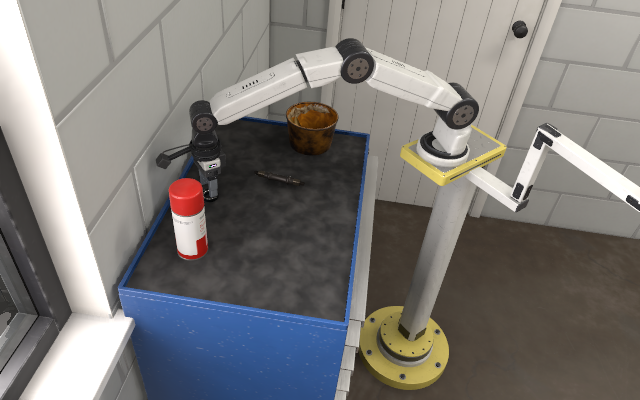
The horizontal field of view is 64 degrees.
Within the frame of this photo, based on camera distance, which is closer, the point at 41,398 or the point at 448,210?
the point at 41,398

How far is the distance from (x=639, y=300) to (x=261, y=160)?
2004mm

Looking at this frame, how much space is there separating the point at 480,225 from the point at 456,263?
334 mm

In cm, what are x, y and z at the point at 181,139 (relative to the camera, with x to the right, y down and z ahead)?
(-35.6, -15.5, 132.4)

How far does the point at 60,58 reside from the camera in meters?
0.751

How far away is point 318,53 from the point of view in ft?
3.612

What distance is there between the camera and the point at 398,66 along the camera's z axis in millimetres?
1151

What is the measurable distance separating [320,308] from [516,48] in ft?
5.345

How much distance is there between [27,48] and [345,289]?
2.302ft

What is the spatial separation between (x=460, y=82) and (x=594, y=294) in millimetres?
1165

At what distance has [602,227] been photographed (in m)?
2.690

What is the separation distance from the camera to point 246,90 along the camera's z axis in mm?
1077

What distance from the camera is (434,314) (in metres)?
2.235

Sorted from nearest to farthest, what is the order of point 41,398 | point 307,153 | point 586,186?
point 41,398 → point 307,153 → point 586,186

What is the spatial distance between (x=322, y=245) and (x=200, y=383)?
0.437m

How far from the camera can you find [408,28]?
2.159m

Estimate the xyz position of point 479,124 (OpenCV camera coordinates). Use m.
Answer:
(0.743, -0.352, 2.403)

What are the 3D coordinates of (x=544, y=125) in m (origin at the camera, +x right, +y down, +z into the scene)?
(0.503, -0.167, 1.155)

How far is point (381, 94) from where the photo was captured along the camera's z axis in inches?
93.39

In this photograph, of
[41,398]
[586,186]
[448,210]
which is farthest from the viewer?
[586,186]

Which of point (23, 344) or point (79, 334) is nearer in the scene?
point (23, 344)

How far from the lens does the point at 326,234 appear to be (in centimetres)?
118.8

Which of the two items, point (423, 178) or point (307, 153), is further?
point (423, 178)
